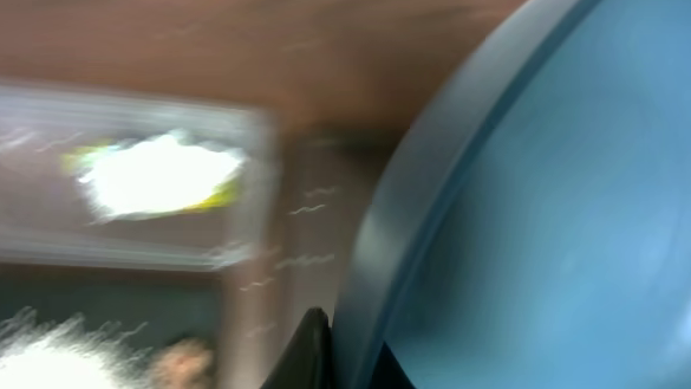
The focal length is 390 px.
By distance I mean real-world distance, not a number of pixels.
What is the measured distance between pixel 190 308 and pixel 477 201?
34.0 centimetres

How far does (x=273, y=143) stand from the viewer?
1.379 feet

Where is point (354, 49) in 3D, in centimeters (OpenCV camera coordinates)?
(1.1, -17.6, 46.4)

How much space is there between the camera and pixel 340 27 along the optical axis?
46.9 centimetres

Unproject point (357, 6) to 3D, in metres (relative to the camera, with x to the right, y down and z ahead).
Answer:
(0.015, -0.236, 0.479)

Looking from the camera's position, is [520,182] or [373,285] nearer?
[373,285]

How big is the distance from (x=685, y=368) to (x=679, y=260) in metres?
0.047

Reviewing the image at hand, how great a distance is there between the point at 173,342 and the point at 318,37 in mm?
372

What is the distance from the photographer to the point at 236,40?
45.2 centimetres

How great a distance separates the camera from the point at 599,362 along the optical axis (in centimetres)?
15.1

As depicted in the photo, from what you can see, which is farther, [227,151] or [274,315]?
[227,151]

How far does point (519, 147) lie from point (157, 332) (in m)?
0.372

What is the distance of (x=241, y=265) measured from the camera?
389 mm

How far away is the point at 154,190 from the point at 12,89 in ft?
0.702

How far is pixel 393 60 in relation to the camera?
465mm

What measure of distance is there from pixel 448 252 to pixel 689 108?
9.1 centimetres

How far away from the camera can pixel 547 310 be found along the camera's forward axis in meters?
0.138

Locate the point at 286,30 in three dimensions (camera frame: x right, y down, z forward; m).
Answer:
(-0.072, -0.199, 0.461)

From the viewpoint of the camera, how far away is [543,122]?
11.4 cm

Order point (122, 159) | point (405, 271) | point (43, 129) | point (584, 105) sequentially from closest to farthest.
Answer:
1. point (405, 271)
2. point (584, 105)
3. point (122, 159)
4. point (43, 129)

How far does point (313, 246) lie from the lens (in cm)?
40.0

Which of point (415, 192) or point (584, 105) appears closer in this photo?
point (415, 192)

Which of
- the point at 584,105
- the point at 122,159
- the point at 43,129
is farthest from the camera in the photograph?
the point at 43,129
